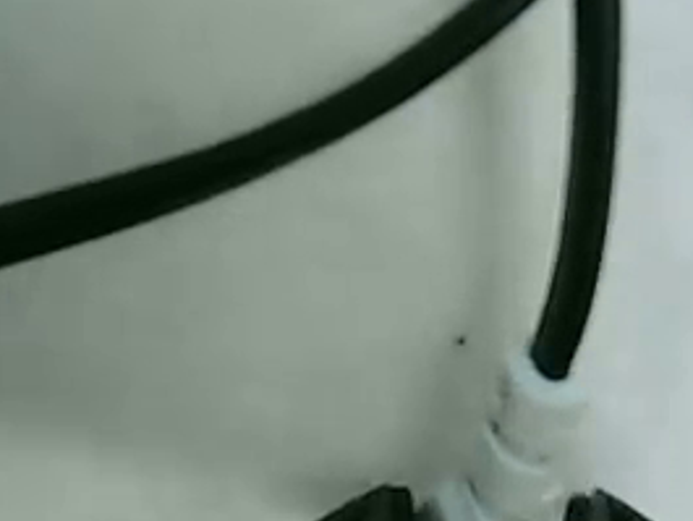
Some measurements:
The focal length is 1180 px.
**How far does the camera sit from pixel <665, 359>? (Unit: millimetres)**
roughly 113 millimetres

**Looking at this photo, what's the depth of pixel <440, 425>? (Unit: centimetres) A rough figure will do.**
roughly 12 centimetres

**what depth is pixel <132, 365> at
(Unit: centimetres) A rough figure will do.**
roughly 12 centimetres

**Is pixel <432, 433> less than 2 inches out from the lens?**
no

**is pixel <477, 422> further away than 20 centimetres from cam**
no

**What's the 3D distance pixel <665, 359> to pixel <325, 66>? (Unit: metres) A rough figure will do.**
roughly 0.04 metres

